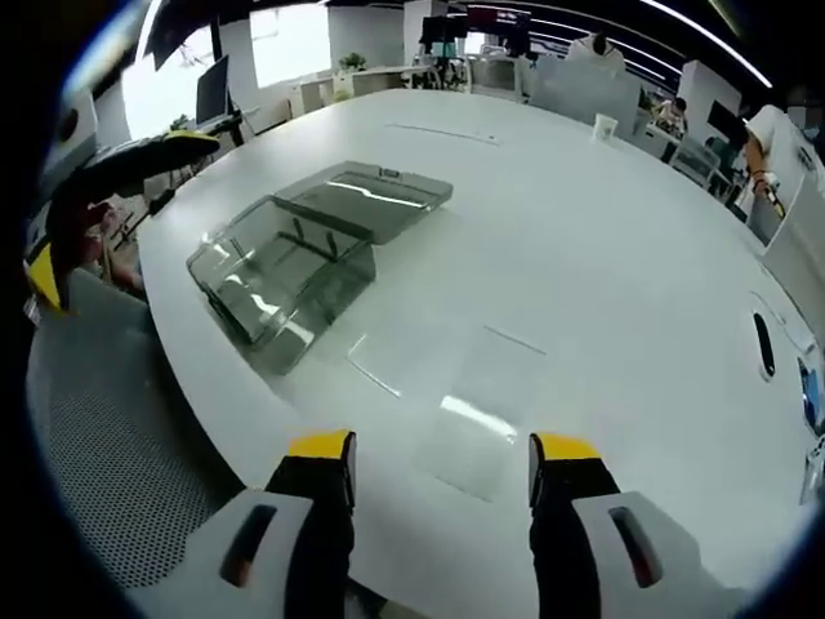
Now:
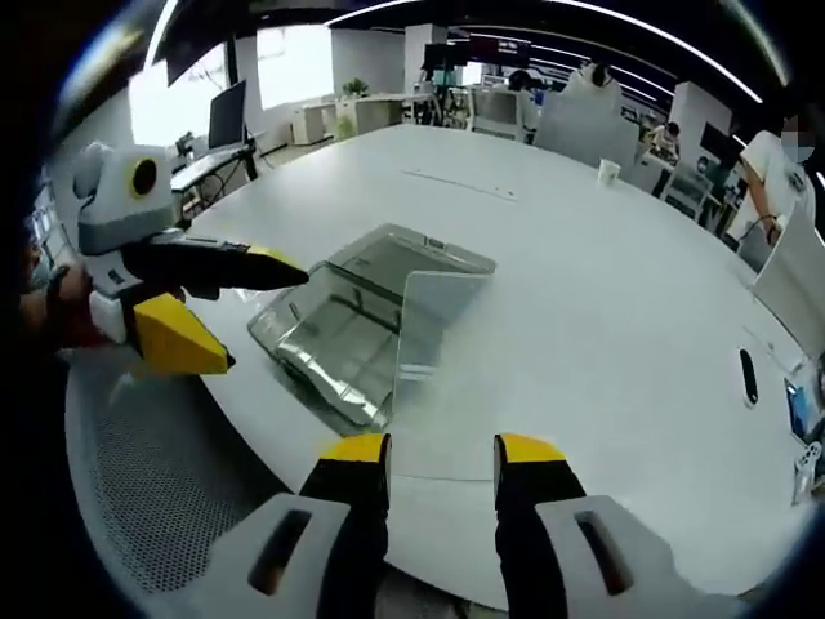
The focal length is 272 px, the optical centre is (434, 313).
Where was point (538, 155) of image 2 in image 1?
[530, 111]
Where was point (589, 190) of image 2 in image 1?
[582, 143]
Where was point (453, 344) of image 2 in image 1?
[393, 271]
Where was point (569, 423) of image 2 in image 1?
[535, 370]
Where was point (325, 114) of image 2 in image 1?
[322, 89]
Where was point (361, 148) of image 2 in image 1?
[347, 109]
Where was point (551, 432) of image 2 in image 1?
[508, 379]
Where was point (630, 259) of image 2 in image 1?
[625, 204]
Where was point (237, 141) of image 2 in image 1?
[222, 112]
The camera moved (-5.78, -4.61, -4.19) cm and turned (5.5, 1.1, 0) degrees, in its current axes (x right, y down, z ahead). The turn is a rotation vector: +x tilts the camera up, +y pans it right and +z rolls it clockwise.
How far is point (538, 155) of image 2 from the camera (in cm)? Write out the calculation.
Match in image 1: (530, 111)
Lens distortion: too large to triangulate
Estimated depth ≈ 79.9 cm
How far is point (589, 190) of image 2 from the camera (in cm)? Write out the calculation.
Match in image 1: (582, 143)
Lens distortion: too large to triangulate
Estimated depth ≈ 61.5 cm
